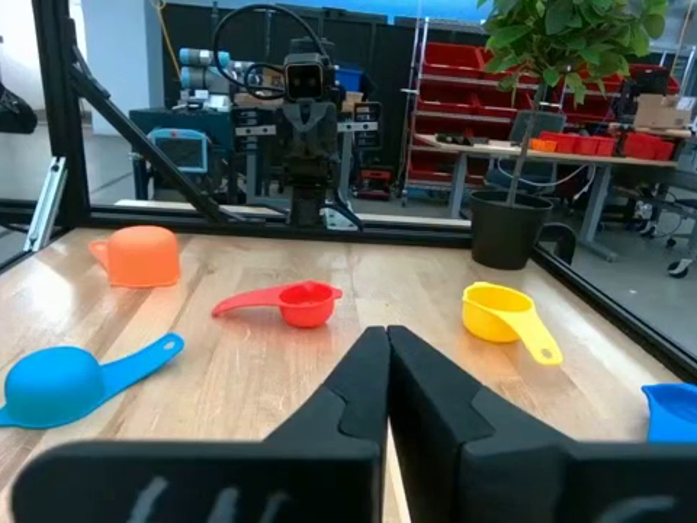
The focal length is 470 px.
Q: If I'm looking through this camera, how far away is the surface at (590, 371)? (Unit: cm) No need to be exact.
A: 44
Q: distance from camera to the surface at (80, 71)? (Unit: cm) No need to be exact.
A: 63
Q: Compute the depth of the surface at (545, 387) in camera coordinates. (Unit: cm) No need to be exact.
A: 41
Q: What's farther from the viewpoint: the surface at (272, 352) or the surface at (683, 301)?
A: surface at (683, 301)
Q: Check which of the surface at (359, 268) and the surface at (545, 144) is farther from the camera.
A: surface at (545, 144)
